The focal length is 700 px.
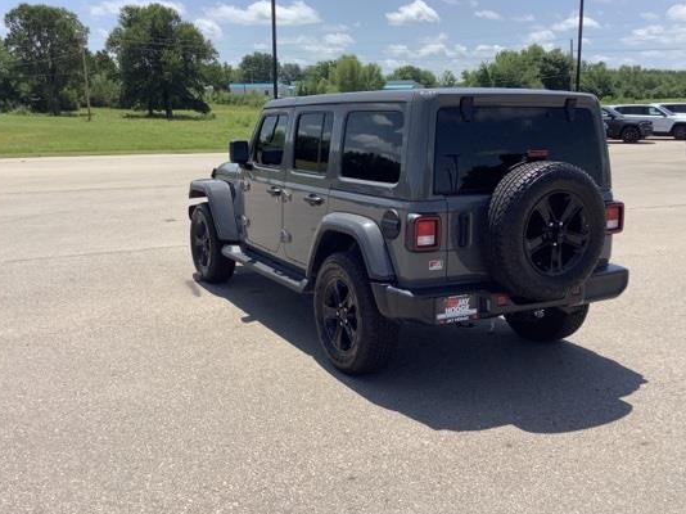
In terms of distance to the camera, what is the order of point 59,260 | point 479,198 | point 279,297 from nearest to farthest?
point 479,198, point 279,297, point 59,260

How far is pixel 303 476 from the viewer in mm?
3441

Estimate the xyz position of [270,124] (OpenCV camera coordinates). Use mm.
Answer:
(-648, -1189, 6242)

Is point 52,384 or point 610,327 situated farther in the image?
point 610,327

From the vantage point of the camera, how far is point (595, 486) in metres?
3.33

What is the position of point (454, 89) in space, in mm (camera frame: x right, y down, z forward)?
(712, -1074, 4446)

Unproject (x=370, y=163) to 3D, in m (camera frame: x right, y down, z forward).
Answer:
(0.19, -0.62, 4.67)

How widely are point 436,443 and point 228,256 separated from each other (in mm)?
3373

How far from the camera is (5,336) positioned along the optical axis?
5586 millimetres

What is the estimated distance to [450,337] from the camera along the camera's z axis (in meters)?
5.60

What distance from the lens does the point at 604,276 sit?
4.67m

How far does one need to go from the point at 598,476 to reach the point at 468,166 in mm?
1919

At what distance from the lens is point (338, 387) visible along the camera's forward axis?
456 centimetres

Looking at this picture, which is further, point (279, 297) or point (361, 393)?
point (279, 297)

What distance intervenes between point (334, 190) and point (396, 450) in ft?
6.52

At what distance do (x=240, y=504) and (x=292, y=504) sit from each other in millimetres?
232

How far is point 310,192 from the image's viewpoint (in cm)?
529

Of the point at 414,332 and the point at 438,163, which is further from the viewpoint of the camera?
the point at 414,332

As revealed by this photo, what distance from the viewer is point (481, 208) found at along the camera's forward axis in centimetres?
425

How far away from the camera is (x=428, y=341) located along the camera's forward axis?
5499 millimetres

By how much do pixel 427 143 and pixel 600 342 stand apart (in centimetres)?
239

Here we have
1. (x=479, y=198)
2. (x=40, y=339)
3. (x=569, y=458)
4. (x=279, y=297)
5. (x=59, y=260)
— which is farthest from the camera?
(x=59, y=260)

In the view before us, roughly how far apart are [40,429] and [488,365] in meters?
2.91
